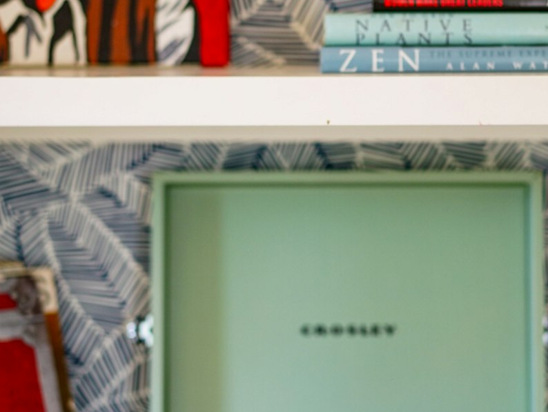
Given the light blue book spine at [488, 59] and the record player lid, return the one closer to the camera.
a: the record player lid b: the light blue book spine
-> b
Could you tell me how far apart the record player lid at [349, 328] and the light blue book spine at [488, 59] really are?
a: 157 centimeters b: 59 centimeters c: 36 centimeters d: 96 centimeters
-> c
